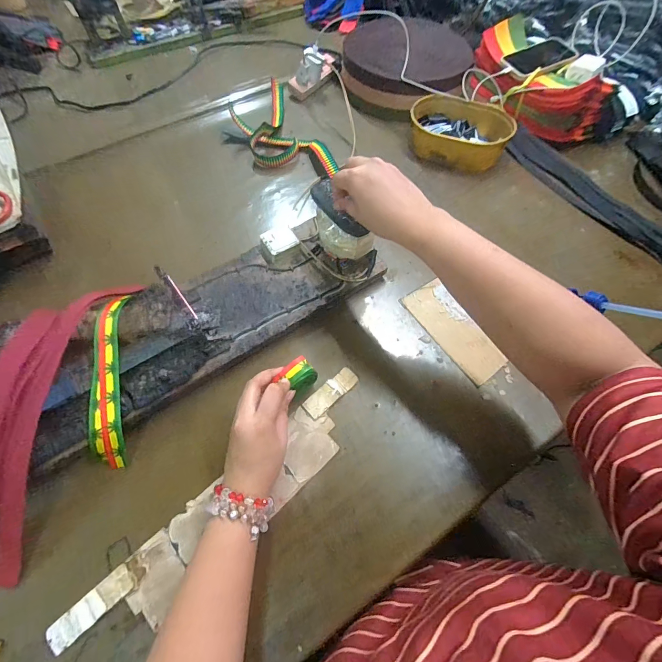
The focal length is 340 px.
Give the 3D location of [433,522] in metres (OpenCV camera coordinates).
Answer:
(0.114, 0.214, 0.376)

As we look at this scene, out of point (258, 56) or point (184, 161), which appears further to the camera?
point (258, 56)

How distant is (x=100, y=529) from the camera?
370mm

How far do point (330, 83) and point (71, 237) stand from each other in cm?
60.4

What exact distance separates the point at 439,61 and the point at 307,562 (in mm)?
908

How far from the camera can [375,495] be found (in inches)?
15.23

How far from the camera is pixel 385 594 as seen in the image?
1.206ft

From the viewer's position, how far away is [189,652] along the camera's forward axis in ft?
0.881

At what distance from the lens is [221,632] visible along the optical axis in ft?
0.934

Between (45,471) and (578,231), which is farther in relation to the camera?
(578,231)

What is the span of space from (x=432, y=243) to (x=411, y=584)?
38.5cm

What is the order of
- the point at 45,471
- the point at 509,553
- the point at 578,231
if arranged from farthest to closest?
the point at 578,231 > the point at 509,553 > the point at 45,471

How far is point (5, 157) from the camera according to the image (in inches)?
21.51

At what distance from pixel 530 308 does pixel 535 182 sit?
444 millimetres

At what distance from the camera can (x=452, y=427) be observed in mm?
420

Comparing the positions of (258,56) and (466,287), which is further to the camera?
(258,56)

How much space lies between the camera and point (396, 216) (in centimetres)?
32.4

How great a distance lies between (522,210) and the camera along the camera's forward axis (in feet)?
1.909

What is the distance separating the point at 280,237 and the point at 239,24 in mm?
737

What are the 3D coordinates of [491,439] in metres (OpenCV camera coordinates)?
(0.198, 0.133, 0.413)

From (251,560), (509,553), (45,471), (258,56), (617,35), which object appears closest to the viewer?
(251,560)

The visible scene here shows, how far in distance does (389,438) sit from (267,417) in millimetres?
164

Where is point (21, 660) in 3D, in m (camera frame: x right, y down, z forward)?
(-0.295, 0.313, 0.320)
